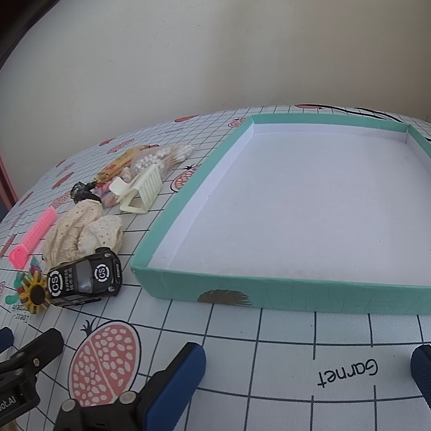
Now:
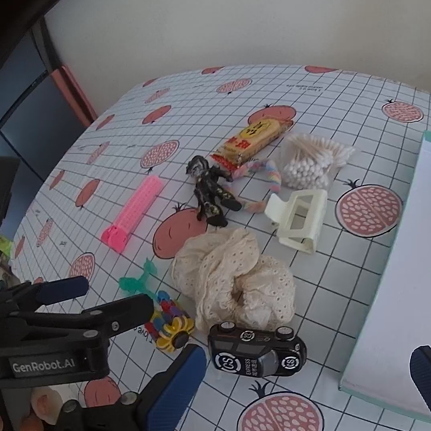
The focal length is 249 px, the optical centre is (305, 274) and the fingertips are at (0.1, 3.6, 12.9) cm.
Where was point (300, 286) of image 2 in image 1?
[132, 234]
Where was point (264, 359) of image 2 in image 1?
[78, 267]
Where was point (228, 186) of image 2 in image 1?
[97, 193]
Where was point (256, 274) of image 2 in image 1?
[92, 221]
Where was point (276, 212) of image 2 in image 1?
[118, 188]
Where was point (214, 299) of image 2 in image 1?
[62, 246]
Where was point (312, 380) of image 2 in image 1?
[131, 303]
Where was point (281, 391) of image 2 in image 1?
[105, 323]
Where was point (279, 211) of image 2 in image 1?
[121, 188]
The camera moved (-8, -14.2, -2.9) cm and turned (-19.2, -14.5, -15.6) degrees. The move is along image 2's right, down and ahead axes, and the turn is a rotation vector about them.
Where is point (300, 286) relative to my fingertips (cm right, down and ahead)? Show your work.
Same point in image 1: (132, 234)
Lens distortion: too large to triangulate
Estimated depth ≈ 21.0 cm
Right of the camera = (x − centre x) × depth ÷ focal length = (300 − 305) × 21.0 ÷ 249 = -0.4 cm
Down from the camera = (y − centre y) × depth ÷ focal length = (286 − 274) × 21.0 ÷ 249 = 1.0 cm
From the fingertips = (right, down, depth) − fingertips = (-0.4, 1.0, 21.0) − (0.1, 3.6, 12.9) = (-0.5, -2.6, 8.1) cm
Between the fingers? no
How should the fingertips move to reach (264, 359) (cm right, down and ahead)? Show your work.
Same point in image 1: (78, 267)
Lens distortion: too large to triangulate
Estimated depth ≈ 16.3 cm
Right of the camera ≈ -2.8 cm
Down from the camera ≈ 5.8 cm
From the fingertips = (right, down, depth) − fingertips = (-2.8, 5.8, 16.3) − (0.1, 3.6, 12.9) = (-2.9, 2.2, 3.4) cm
Between the fingers? no
